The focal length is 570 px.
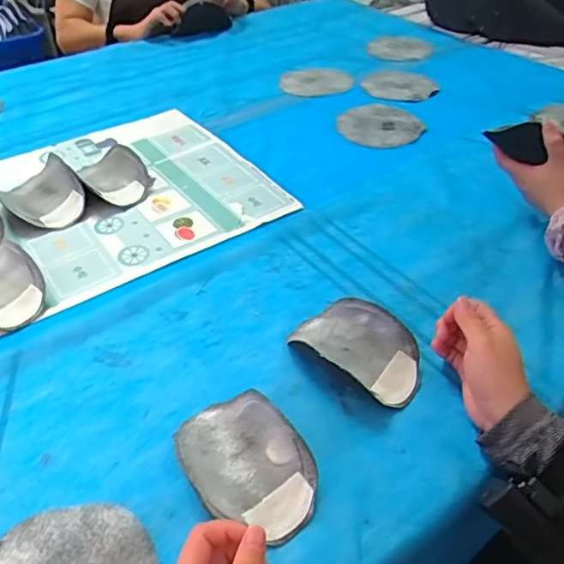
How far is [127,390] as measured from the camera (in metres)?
0.576

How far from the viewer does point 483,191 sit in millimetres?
875

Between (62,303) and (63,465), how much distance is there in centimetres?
22.8

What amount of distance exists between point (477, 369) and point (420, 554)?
168mm

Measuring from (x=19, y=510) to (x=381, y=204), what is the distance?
0.605 meters

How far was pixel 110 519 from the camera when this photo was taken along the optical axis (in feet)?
1.521

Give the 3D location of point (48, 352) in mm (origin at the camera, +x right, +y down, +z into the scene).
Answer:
(-251, 76, 608)

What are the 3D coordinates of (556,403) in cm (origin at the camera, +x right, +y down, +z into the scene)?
(27.8, 12.3, 57.3)

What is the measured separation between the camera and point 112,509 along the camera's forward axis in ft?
1.547

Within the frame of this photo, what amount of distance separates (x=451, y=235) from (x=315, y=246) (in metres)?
0.194

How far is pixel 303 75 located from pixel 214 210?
0.563m

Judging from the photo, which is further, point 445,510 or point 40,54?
point 40,54

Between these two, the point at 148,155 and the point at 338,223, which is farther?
the point at 148,155

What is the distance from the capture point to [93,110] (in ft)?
3.484

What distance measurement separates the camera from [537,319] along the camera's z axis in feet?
2.148

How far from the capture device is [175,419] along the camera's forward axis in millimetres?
548

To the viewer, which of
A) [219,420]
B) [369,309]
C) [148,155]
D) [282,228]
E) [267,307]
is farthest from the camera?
[148,155]

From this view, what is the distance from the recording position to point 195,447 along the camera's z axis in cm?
51.1

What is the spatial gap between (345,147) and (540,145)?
13.78 inches

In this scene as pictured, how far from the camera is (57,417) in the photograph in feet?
1.805

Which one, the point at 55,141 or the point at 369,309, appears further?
the point at 55,141

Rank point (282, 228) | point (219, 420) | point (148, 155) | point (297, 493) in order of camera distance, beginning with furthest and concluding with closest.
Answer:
point (148, 155) > point (282, 228) > point (219, 420) > point (297, 493)

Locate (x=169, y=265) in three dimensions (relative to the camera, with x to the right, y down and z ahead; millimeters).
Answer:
(-143, -21, 718)
